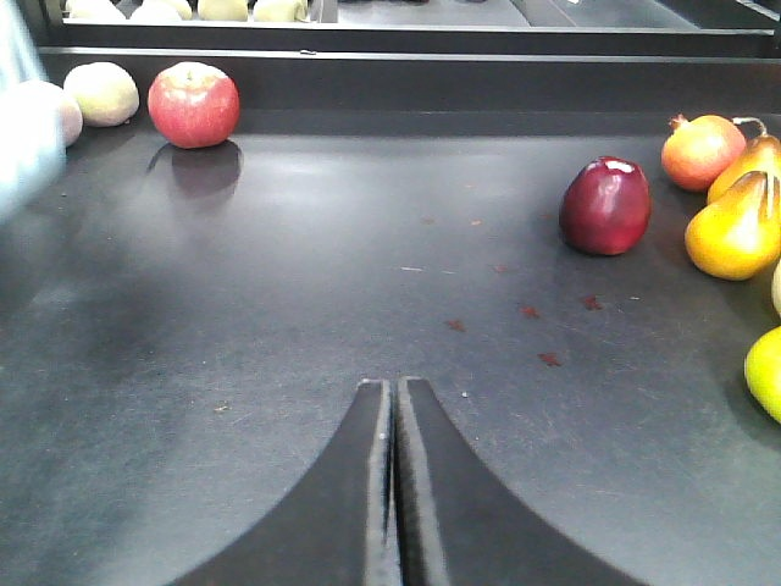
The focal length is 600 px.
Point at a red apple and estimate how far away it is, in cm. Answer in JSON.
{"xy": [193, 98], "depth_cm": 67.2}
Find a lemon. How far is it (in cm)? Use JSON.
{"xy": [763, 359], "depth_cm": 40.6}
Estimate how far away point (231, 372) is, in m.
0.431
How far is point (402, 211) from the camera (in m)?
0.622
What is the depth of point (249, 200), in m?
0.629
